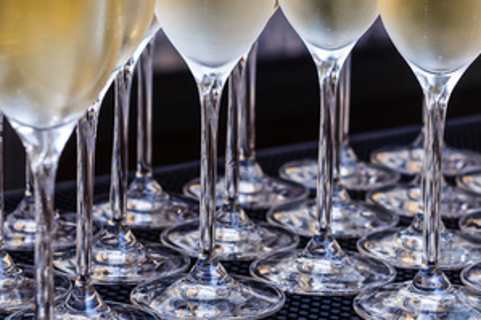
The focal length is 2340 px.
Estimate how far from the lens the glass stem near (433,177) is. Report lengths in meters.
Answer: Roughly 1.054 m
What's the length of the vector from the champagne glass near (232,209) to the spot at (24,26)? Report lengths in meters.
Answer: Roughly 0.325 m
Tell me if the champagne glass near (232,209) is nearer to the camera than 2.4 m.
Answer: Yes
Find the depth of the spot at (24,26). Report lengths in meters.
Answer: Roughly 0.891 m
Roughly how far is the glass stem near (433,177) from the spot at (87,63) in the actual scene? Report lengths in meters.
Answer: Roughly 0.211 m
